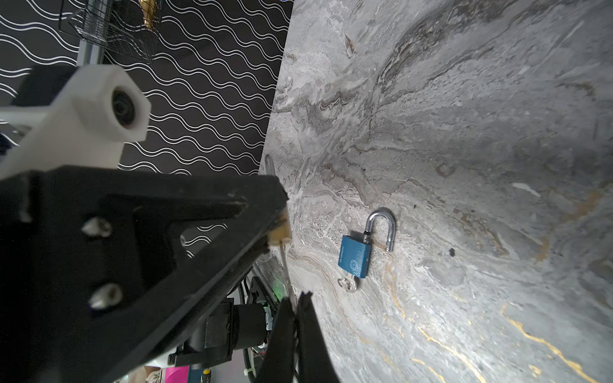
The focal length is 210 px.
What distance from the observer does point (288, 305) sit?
0.278 feet

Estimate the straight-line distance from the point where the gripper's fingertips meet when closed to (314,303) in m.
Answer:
0.232

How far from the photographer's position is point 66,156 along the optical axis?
10.1 centimetres

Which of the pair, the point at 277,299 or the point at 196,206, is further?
the point at 277,299

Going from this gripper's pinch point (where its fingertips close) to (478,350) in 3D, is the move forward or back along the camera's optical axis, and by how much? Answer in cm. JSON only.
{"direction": "forward", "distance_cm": 5.2}

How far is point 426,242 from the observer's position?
186 mm

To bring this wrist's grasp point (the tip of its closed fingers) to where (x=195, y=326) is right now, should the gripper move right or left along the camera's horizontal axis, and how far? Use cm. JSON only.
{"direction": "left", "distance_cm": 4.0}

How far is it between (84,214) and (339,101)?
31.9 cm

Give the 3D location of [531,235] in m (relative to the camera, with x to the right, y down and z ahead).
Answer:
(0.148, 0.029, 0.134)

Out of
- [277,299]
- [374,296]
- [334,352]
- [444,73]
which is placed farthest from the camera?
[277,299]

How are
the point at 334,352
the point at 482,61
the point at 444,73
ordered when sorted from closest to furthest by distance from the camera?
1. the point at 482,61
2. the point at 444,73
3. the point at 334,352

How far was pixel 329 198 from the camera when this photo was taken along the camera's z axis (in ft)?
1.011

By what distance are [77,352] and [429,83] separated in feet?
0.904

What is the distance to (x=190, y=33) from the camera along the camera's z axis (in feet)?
1.733

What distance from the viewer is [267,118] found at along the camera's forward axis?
651mm

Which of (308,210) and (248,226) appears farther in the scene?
(308,210)

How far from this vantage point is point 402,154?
221mm

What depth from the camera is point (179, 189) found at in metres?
0.082

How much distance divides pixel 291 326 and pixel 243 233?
3.5 cm

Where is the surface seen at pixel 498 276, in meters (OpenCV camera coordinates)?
(0.136, 0.057, 0.144)

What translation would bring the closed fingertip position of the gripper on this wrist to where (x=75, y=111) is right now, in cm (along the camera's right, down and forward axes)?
(-10.6, -8.4, 0.9)

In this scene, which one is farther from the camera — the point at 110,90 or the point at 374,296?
the point at 374,296

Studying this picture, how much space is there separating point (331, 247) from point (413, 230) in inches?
4.57

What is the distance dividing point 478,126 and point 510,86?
29 mm

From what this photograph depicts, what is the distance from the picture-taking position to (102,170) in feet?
0.248

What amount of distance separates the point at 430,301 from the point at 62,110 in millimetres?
262

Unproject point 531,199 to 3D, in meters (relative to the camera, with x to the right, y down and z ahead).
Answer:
(0.150, 0.008, 0.136)
